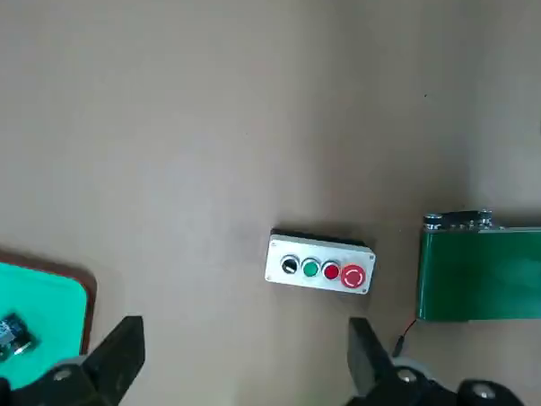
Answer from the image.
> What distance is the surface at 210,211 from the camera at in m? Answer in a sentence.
It's 0.609 m away.
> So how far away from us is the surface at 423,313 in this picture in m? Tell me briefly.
Estimated at 0.579 m.
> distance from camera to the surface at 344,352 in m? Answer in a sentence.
That's 0.660 m.
